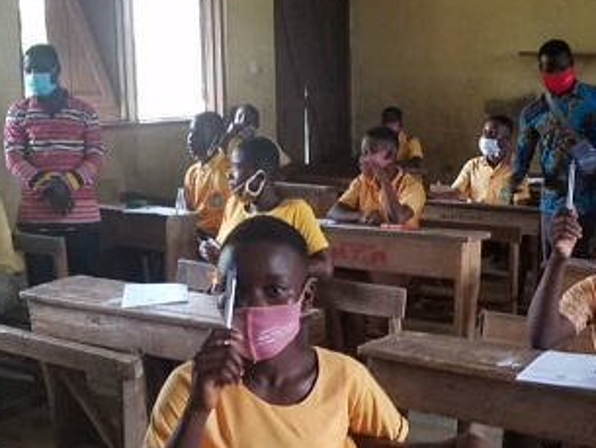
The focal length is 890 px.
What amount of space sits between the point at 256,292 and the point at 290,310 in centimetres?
7

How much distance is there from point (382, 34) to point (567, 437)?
7.89m

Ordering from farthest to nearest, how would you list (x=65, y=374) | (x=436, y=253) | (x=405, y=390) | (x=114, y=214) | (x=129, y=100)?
(x=129, y=100)
(x=114, y=214)
(x=436, y=253)
(x=65, y=374)
(x=405, y=390)

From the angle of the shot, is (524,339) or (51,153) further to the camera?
(51,153)

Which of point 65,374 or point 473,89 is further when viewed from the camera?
point 473,89

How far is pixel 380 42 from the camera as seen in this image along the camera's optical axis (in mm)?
9640

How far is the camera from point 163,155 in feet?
24.0

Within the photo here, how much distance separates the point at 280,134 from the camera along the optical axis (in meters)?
8.72

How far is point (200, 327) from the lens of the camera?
2933 mm

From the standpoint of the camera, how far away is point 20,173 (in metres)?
4.79

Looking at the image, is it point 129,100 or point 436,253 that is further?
point 129,100

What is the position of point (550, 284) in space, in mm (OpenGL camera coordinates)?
(703, -169, -2438)

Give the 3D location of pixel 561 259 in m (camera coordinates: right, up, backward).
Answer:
(0.73, -0.10, -2.40)

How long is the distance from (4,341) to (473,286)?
93.8 inches

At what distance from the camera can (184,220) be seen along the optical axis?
5.00 metres

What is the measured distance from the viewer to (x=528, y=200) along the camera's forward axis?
20.1 feet

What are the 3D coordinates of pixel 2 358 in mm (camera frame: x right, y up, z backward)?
(-1558, -714, -4765)

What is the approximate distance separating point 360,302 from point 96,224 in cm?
224

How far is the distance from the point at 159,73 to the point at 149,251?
2.42 m

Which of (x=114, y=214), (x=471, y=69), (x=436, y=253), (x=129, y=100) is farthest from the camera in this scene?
(x=471, y=69)

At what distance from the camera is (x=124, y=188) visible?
7.02 m

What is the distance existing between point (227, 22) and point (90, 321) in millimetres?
4990

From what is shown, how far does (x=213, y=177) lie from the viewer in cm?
541
